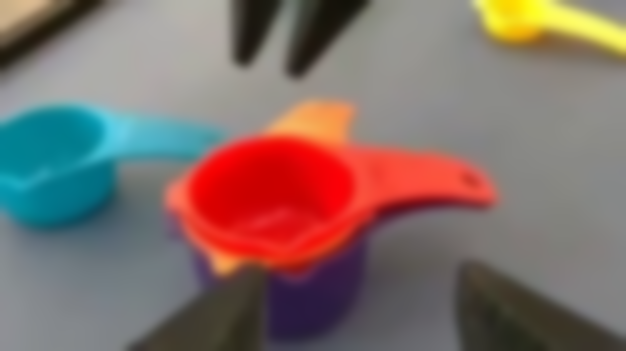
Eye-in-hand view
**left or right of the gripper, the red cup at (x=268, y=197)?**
left

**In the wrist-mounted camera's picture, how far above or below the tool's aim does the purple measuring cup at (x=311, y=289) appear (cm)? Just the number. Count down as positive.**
+7

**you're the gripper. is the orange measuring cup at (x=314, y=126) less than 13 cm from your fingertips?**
No

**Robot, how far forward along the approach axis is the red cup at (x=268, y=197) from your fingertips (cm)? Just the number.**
18

